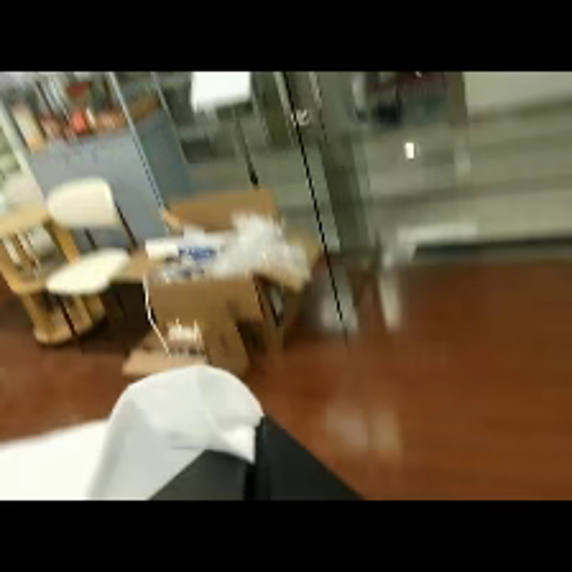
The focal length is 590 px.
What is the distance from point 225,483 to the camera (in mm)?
142

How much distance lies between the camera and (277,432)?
17.7 cm
